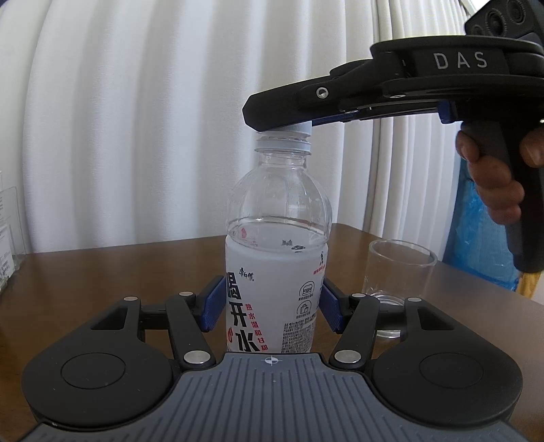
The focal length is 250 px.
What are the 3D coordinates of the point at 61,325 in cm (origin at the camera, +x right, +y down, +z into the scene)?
(-22.5, 10.4, 19.1)

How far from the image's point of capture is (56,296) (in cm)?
23.3

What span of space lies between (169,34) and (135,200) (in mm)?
340

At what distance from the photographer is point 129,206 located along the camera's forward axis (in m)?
0.44

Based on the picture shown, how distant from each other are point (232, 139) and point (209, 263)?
0.849 ft

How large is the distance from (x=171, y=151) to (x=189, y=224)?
0.15 meters

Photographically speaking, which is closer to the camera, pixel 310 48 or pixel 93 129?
pixel 93 129

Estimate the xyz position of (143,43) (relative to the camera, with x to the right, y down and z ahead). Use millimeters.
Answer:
(-246, -357, 353)

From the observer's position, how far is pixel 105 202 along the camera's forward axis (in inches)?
15.71

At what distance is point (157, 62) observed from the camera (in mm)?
375

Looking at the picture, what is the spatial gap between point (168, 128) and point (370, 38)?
562 millimetres

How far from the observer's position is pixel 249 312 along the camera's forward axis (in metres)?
0.12

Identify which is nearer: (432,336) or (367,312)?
(432,336)

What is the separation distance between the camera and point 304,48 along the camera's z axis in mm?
469

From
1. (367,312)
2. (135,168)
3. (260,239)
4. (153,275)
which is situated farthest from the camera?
(135,168)

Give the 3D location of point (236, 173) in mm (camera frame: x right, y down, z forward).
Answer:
(-70, -113, 518)

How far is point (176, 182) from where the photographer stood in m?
0.47

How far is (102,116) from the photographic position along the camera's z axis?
35.1cm

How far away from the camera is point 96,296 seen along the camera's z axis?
25.8 cm

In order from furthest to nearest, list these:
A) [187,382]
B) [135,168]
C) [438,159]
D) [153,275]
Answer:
[438,159], [135,168], [153,275], [187,382]

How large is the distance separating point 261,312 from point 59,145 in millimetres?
471

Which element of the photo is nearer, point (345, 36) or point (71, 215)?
point (71, 215)

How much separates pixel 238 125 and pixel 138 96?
21.3 centimetres
